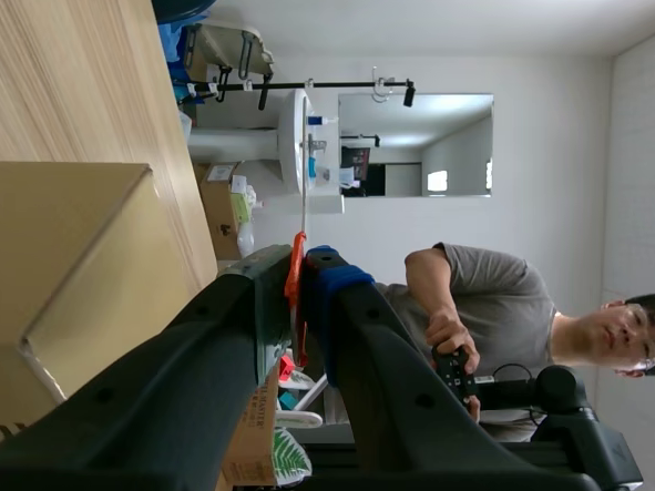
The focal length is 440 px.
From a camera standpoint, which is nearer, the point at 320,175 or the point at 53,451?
the point at 53,451

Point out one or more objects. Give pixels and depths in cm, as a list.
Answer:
- person (479, 306): 97.7 cm
- box (70, 263): 13.8 cm

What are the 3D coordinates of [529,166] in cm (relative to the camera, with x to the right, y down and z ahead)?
(114.7, -44.8, 242.0)

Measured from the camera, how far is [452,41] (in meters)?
2.17

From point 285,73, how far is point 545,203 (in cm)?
165.0

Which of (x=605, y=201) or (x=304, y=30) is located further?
(x=605, y=201)

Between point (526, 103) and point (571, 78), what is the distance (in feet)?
0.90

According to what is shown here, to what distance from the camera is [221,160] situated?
231.1 centimetres

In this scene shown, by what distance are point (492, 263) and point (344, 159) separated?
177.9 cm

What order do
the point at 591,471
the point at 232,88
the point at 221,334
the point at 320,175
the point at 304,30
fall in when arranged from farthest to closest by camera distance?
the point at 320,175 → the point at 304,30 → the point at 232,88 → the point at 591,471 → the point at 221,334

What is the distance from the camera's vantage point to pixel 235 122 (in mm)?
2397

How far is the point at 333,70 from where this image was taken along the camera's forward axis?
2417mm

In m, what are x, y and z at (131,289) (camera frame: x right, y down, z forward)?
(-0.076, 0.017, 0.170)

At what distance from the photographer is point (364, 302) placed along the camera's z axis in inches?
3.59

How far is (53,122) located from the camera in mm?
285

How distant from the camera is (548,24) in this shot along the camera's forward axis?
77.58 inches

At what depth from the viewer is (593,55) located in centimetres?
232.0

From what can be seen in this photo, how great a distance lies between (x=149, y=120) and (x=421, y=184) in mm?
2384
